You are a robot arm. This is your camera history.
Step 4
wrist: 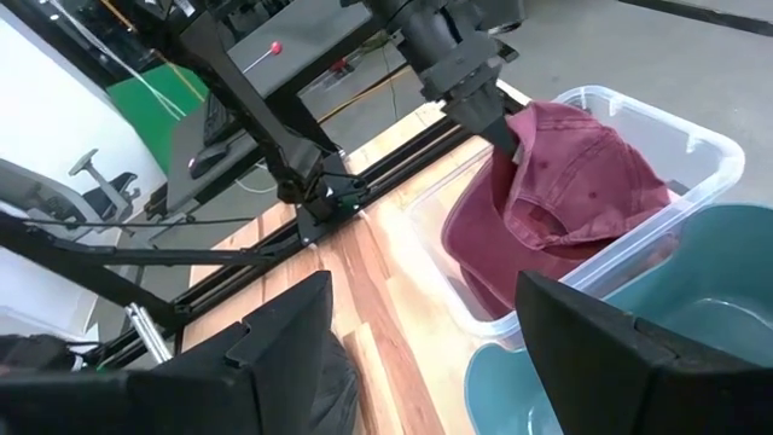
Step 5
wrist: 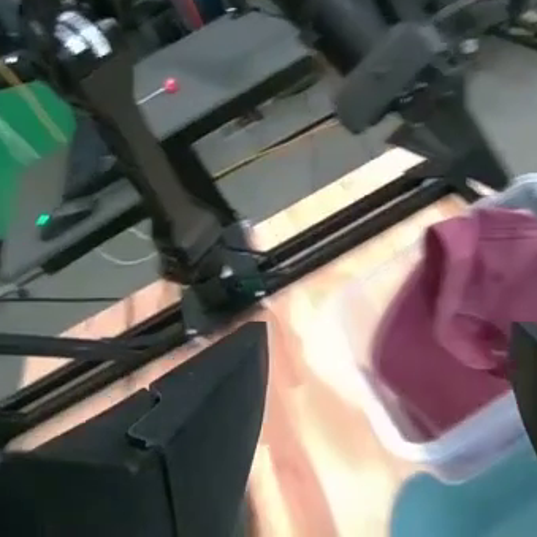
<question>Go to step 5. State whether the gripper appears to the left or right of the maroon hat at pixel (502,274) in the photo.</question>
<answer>Left.</answer>
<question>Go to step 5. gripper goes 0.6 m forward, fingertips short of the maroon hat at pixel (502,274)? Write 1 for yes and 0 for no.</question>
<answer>0</answer>
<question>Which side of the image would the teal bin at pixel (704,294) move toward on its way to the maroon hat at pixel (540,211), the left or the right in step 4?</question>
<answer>Left.</answer>
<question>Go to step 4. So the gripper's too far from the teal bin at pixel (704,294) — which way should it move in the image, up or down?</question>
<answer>Down.</answer>
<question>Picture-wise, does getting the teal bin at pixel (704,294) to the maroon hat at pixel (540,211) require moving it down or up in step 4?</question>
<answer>Up.</answer>
